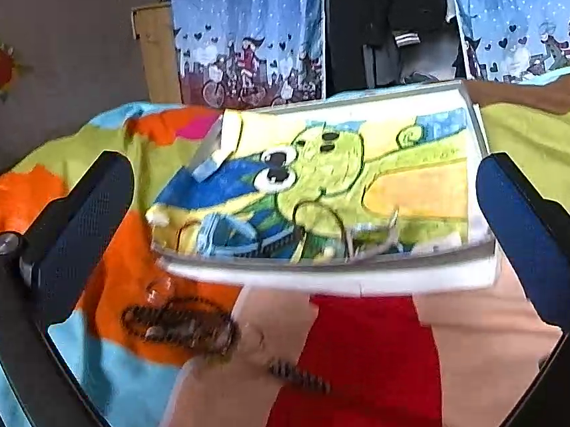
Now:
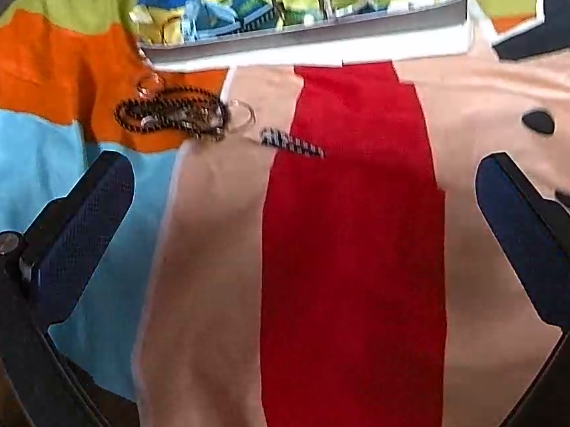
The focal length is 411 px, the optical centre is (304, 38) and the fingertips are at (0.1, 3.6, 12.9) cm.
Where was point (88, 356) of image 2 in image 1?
out of view
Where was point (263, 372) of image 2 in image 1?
out of view
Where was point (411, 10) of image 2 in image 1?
[436, 253]
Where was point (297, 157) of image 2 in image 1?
[302, 392]
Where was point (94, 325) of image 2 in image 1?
out of view
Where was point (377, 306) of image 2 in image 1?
out of view
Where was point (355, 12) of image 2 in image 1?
[377, 253]
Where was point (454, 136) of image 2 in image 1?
[467, 385]
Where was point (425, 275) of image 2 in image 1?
out of view
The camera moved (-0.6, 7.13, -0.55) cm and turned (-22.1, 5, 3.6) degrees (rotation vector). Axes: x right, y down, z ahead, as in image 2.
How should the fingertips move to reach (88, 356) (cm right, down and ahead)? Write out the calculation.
In image 1: out of view, so can't triangulate
Depth by eye ≈ 16.5 cm
Right of the camera ≈ -13.1 cm
Down from the camera ≈ 19.3 cm
Offset = (right, down, depth) - fingertips = (-13.1, 19.3, 16.5) - (0.1, 3.6, 12.9) = (-13.2, 15.7, 3.6) cm
Between the fingers? no
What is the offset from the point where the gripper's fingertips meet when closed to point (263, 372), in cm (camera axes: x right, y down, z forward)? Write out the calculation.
In image 1: out of view, so can't triangulate
Depth by eye ≈ 16.5 cm
Right of the camera ≈ -2.2 cm
Down from the camera ≈ 17.9 cm
Offset = (right, down, depth) - fingertips = (-2.2, 17.9, 16.5) - (0.1, 3.6, 12.9) = (-2.3, 14.3, 3.6) cm
Between the fingers? no
